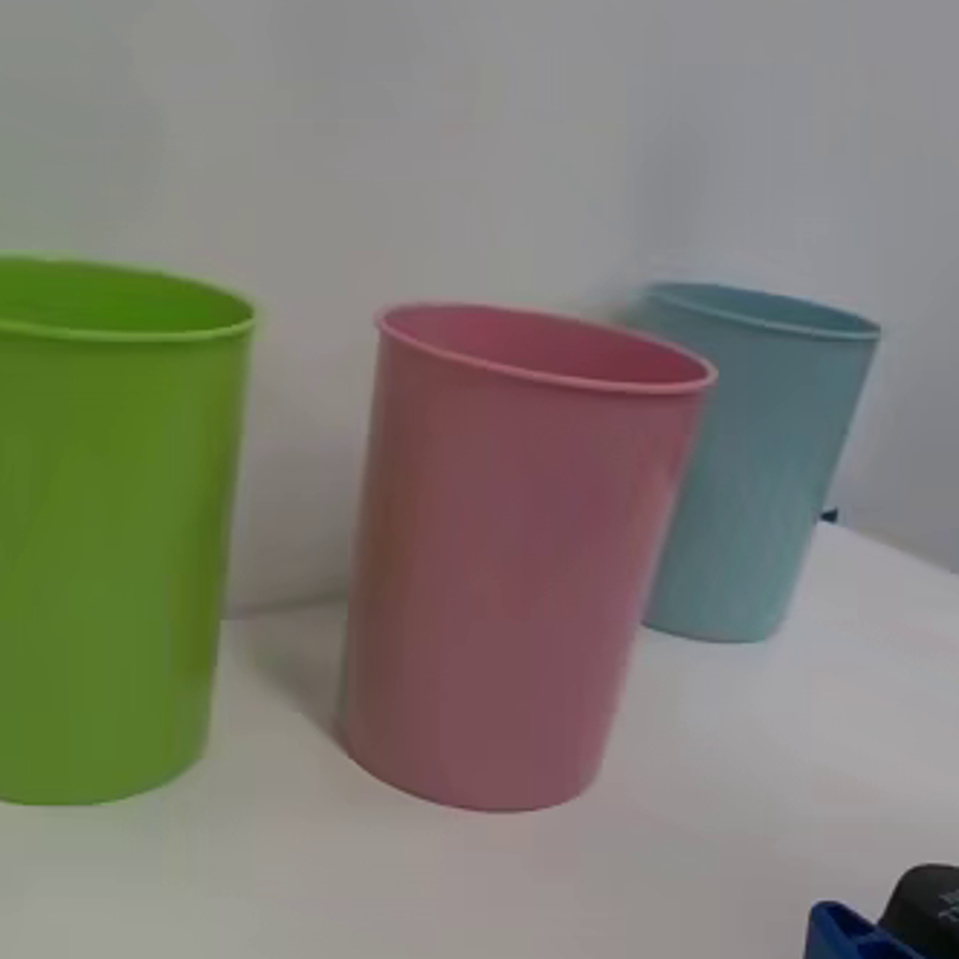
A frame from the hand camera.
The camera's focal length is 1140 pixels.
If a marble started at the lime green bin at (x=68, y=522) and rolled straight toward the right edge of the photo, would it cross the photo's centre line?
yes
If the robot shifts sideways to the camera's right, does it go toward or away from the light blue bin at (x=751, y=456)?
toward
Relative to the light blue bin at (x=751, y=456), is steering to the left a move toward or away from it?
away from
